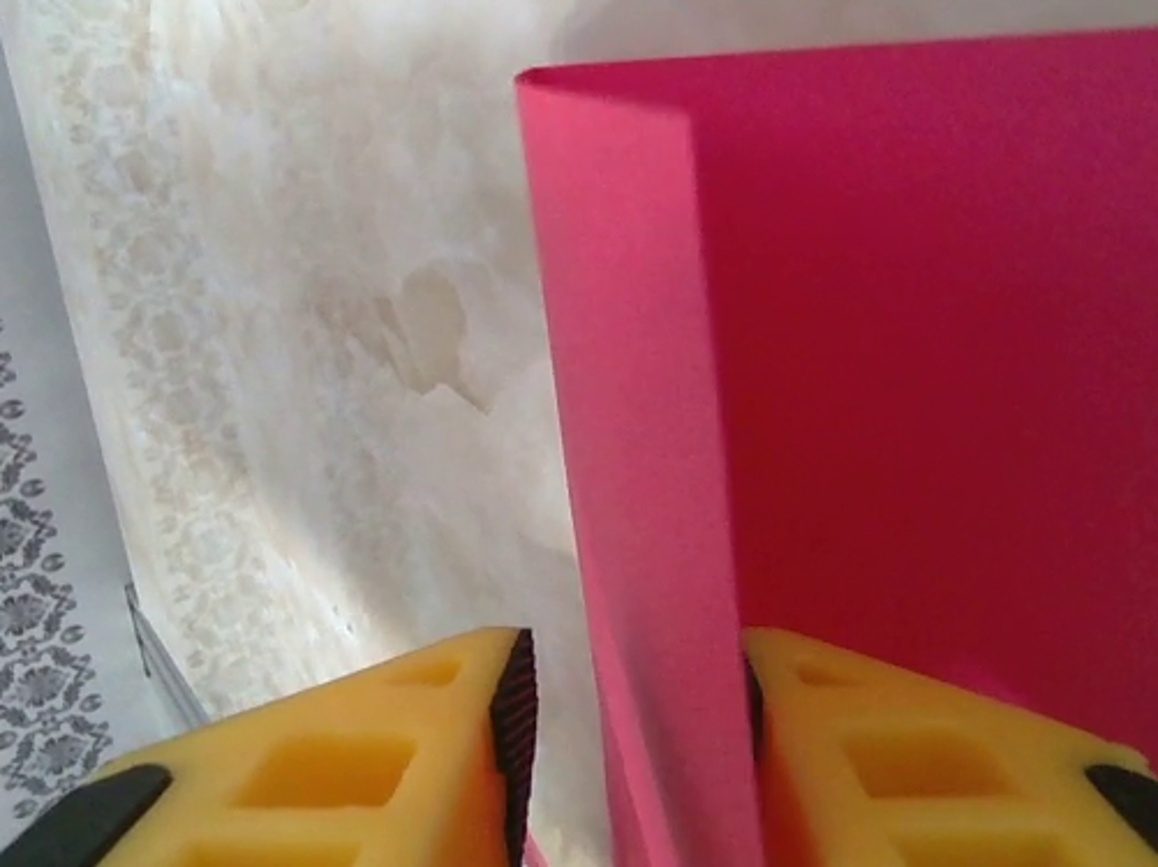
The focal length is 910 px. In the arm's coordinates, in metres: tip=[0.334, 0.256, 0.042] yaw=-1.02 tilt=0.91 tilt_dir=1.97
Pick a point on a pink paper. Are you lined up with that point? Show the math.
Pink paper: at (930, 327)
Going straight down, the gripper lands at: (758, 601)
Gap right in the image ≈ 0.015 m
Gap up in the image ≈ 0.036 m
Image right, in the arm's axes = (cos(yaw), sin(yaw)) = (cos(-1.02), sin(-1.02)) = (0.523, -0.852)
Image up, in the arm's axes = (-sin(yaw), cos(yaw)) = (0.852, 0.523)
Move = gap right * image right + gap up * image up = 0.015 * (0.523, -0.852) + 0.036 * (0.852, 0.523) = (0.039, 0.006) m
Target = tip + move = (0.334, 0.256) + (0.039, 0.006) = (0.373, 0.262) m
Length of the move = sqrt(0.039^2 + 0.006^2) = 0.039 m
Lined up (within 0.02 m)? 0.039 >= 0.02, so no
